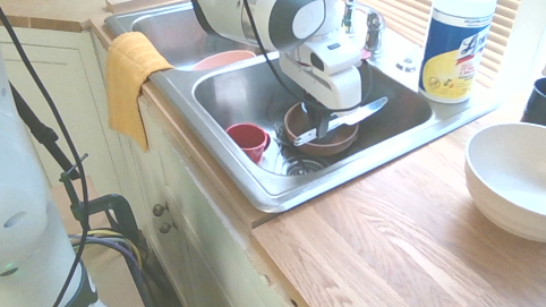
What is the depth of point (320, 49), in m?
0.674
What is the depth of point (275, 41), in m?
0.585
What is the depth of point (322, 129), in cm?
81.6
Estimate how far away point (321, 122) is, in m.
0.801
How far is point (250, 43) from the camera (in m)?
0.617
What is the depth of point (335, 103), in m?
0.696
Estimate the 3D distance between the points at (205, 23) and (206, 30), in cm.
1.3
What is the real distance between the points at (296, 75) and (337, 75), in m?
0.131
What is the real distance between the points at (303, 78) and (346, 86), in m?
0.115
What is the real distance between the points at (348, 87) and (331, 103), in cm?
4.6
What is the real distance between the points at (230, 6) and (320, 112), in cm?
26.1
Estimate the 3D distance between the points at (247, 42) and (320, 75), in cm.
13.0
